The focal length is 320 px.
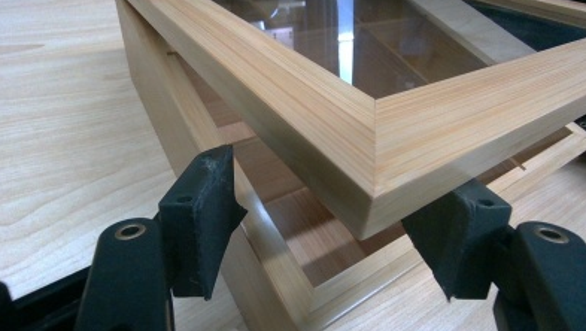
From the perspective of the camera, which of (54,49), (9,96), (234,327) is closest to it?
(234,327)

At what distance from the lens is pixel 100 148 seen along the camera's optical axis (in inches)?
8.31

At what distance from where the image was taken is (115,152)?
21.1 cm

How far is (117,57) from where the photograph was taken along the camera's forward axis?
0.267 meters

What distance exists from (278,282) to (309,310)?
1.1 cm

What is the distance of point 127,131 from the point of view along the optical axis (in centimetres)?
22.4

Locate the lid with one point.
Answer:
(361,131)

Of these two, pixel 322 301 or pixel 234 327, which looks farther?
pixel 234 327

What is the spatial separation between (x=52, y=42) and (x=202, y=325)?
25.9 cm

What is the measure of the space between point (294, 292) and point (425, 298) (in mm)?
136

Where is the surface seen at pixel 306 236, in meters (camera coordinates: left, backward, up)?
(-0.008, -0.199, -0.043)

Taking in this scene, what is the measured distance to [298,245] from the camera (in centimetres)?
19.5

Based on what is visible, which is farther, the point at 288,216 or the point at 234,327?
the point at 288,216

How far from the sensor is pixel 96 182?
19.6 centimetres

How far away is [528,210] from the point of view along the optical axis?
25.5 cm

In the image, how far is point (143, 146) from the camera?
218 mm

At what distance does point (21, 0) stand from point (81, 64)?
0.359 ft

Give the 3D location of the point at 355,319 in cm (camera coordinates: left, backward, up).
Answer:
(-3.4, -17.8, -8.5)
